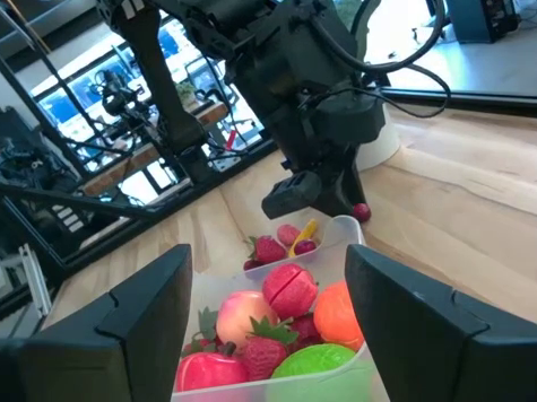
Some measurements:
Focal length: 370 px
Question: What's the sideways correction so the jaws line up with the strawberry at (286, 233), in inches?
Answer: Roughly 1.6 inches to the right for the strawberry at (286, 233).

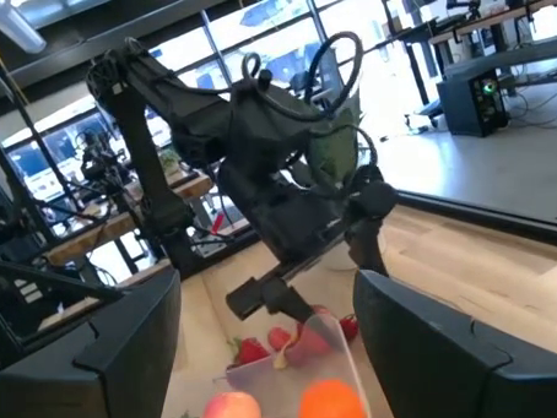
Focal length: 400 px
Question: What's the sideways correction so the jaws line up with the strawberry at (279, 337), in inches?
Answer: Roughly 1.3 inches to the right for the strawberry at (279, 337).

